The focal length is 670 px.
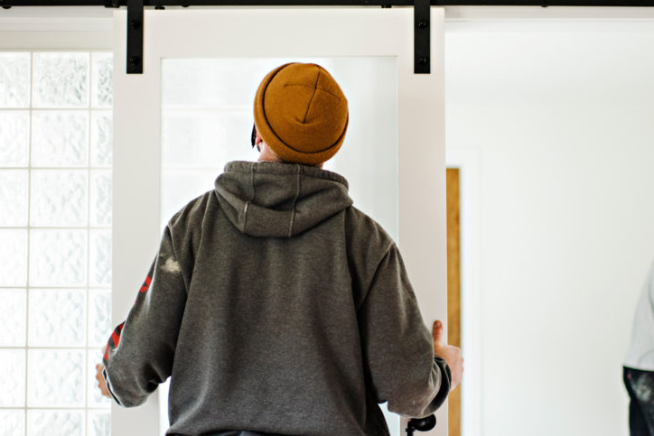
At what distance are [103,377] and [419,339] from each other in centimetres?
60

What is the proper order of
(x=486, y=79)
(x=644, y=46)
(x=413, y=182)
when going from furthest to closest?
(x=486, y=79) > (x=644, y=46) > (x=413, y=182)

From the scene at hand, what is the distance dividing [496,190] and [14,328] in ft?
9.67

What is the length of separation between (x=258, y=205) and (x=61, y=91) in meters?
1.03

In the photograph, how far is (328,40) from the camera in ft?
5.37

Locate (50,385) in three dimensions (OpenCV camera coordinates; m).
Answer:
(-0.74, 0.45, 1.81)

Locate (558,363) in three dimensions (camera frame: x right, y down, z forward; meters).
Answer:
(1.40, 0.88, 4.02)

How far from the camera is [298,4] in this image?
1677 millimetres

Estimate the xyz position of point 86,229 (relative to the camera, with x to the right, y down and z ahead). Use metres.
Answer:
(-0.65, 0.03, 1.83)

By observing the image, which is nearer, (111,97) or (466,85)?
(111,97)

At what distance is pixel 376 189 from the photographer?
1645mm

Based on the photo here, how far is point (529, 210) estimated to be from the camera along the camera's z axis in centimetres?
404

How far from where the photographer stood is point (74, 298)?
182cm

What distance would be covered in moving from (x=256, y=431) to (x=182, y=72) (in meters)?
0.94

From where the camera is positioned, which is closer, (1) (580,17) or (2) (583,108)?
(1) (580,17)

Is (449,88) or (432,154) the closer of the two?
(432,154)

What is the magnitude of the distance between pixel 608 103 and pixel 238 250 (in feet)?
11.7

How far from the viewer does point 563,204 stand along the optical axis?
13.3 feet

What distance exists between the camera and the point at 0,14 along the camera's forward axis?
174cm

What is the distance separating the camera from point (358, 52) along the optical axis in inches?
64.4

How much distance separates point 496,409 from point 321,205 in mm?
3304

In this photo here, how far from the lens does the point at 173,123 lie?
1660 mm

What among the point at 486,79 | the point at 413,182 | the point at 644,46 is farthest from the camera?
the point at 486,79
